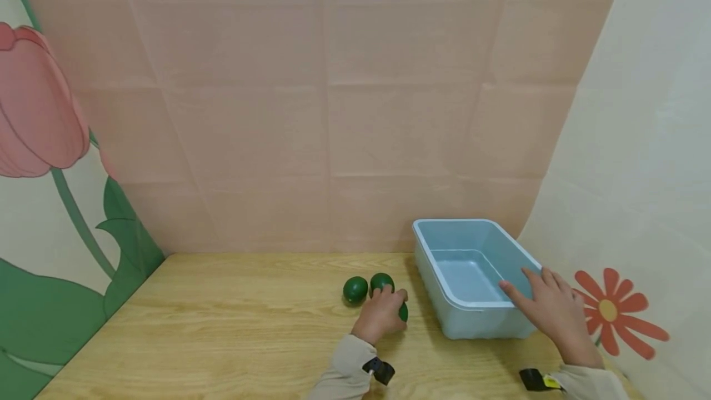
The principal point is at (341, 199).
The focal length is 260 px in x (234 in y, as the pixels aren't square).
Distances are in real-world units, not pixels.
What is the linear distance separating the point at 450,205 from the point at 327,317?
0.44 meters

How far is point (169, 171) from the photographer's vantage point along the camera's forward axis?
63.2 cm

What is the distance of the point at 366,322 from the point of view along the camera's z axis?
42.6cm

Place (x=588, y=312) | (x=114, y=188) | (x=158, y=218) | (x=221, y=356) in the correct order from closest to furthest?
(x=221, y=356), (x=588, y=312), (x=114, y=188), (x=158, y=218)

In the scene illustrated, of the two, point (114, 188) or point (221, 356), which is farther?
point (114, 188)

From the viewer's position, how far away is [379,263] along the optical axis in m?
0.74

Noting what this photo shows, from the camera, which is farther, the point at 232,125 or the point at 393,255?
the point at 393,255

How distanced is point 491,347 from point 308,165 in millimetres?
559

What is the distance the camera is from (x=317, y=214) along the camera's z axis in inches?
27.65

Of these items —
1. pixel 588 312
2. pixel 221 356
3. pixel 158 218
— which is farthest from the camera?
pixel 158 218

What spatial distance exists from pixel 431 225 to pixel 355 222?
200mm

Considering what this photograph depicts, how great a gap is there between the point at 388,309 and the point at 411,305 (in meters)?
0.18

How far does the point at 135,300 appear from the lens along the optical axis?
0.61m

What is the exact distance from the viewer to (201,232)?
2.432 ft

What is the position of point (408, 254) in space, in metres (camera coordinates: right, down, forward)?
(0.199, 0.184, 0.788)

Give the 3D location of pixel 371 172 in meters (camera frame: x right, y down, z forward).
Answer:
(0.072, -0.071, 0.633)

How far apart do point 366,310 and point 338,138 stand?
386 millimetres

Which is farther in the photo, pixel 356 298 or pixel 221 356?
pixel 356 298

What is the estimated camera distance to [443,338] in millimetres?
527

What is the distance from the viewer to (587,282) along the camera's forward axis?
0.54 m

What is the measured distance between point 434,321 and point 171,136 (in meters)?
0.73

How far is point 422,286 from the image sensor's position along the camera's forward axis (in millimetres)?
650

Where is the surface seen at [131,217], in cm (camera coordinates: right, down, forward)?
(-52.3, 5.1, 65.5)
